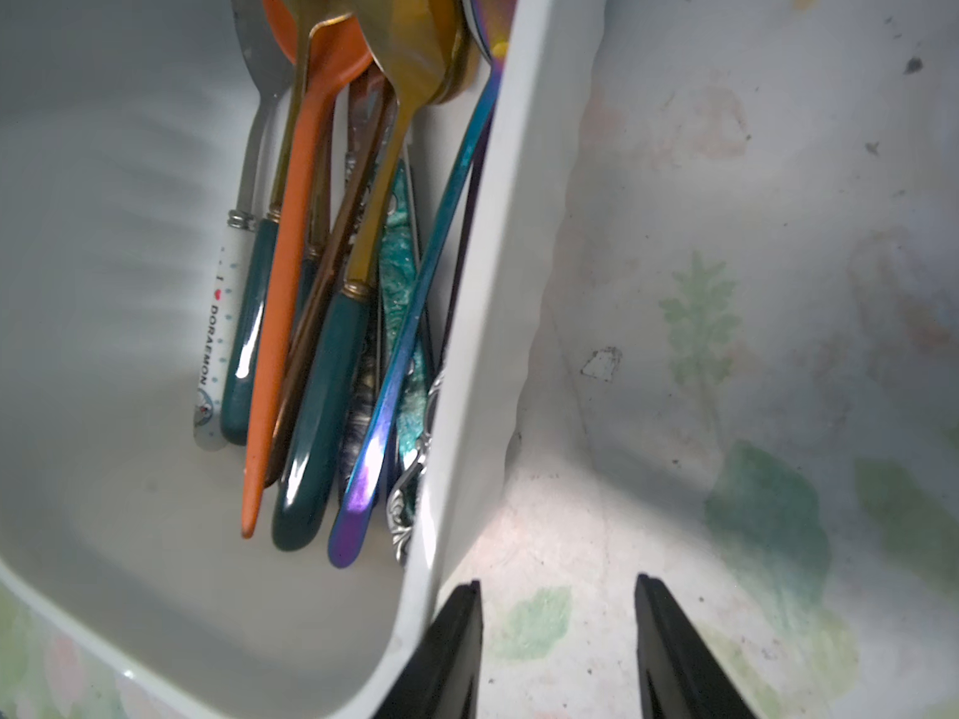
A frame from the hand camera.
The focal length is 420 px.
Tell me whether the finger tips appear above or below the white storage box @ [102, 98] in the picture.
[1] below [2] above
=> [1] below
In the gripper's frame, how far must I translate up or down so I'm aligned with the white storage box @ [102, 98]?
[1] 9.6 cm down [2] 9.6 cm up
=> [2] 9.6 cm up
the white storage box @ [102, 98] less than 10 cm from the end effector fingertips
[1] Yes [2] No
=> [2] No
